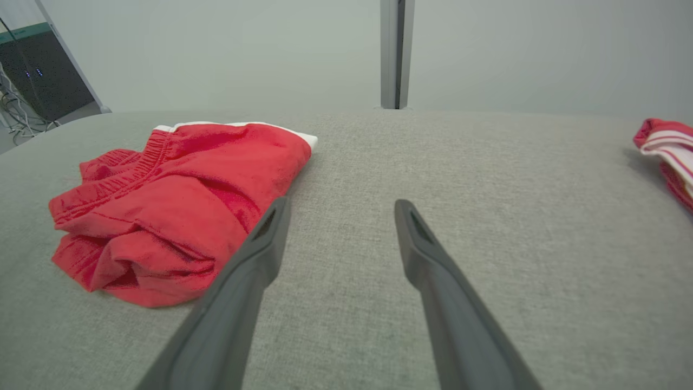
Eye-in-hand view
[INFO] distance the surface at (176, 227) to the surface at (348, 265): 9.8 centimetres
[INFO] viewer distance to the surface at (117, 138): 36.1 centimetres
[INFO] farther one between the surface at (574, 238) and the surface at (176, 227): the surface at (574, 238)
[INFO] z offset the surface at (316, 218) from the surface at (348, 265): 3.2 centimetres
[INFO] the surface at (58, 239) observed depth: 20.3 centimetres
